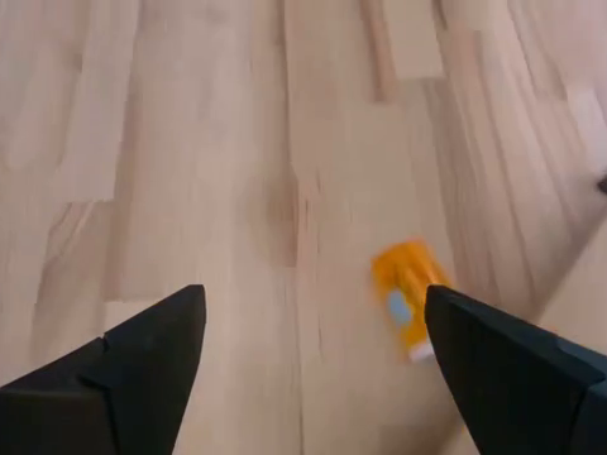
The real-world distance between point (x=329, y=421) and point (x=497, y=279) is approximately 15.0 cm.
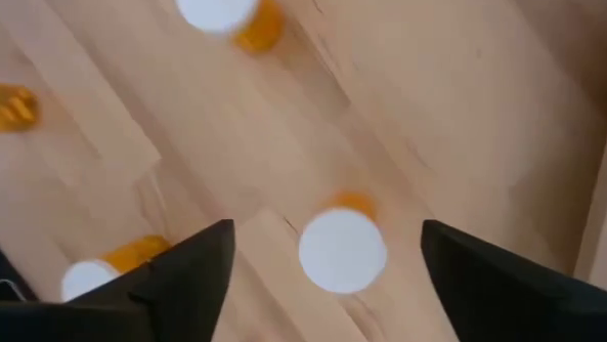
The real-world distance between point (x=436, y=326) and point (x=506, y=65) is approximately 18.0 cm.
